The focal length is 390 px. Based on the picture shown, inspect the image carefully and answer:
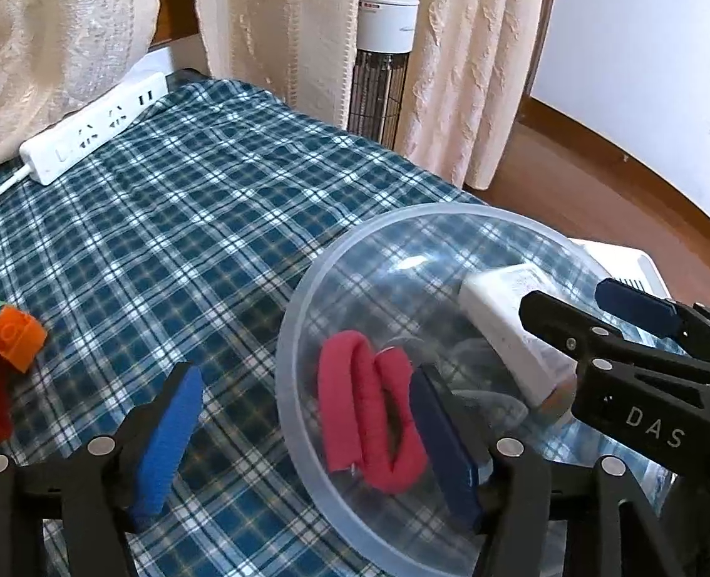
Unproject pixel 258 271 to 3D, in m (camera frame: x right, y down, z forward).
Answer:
(-0.060, -0.010, 0.237)

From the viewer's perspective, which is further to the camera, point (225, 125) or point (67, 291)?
point (225, 125)

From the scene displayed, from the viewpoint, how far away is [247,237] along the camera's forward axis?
0.25m

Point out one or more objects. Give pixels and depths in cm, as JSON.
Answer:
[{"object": "bowl", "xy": [302, 319], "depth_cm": 18.2}]

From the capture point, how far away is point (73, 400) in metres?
0.16

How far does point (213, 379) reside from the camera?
0.619 feet

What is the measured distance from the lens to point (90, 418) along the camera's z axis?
0.16 meters

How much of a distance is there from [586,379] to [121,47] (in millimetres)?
418

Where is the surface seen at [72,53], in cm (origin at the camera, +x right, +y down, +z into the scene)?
(-23.5, -20.1, 21.7)

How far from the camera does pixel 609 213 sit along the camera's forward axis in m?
1.71

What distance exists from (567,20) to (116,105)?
2.43 meters

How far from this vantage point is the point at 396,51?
50.6cm

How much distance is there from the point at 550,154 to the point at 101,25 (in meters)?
2.30

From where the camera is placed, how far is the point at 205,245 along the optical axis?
243 mm

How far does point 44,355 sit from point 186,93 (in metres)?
0.33

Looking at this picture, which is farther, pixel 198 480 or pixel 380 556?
pixel 198 480

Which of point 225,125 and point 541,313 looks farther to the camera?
point 225,125

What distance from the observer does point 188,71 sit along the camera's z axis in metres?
0.44
